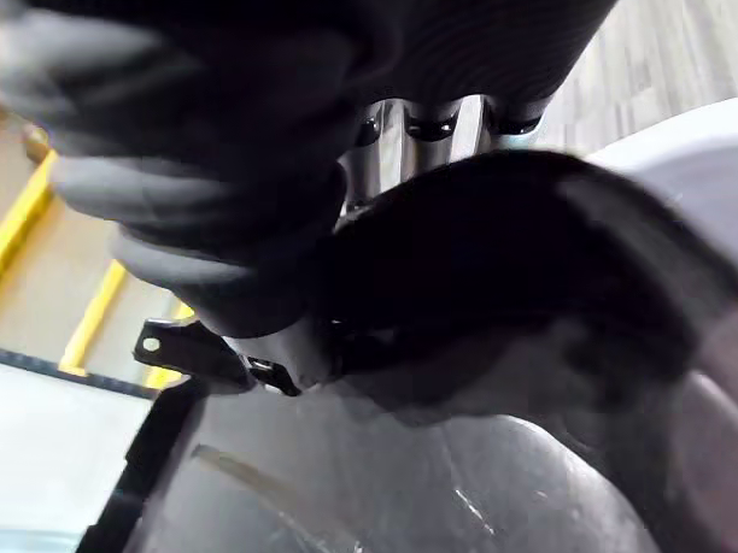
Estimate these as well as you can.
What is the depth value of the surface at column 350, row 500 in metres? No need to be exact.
Approx. 0.09 m
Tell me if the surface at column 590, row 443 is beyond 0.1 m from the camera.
No
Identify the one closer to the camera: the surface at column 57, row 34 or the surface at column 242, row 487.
The surface at column 57, row 34
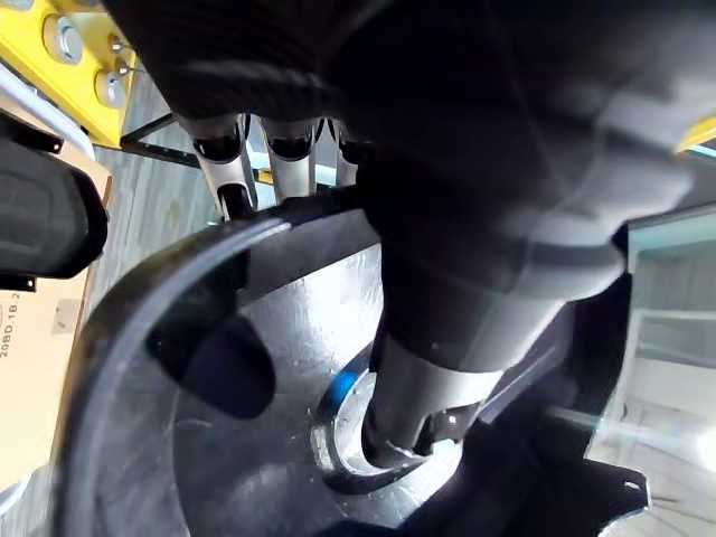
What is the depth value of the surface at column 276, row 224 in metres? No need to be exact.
Approx. 0.08 m
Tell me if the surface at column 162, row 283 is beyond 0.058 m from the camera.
Yes
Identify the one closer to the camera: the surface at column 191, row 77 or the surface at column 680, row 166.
The surface at column 680, row 166
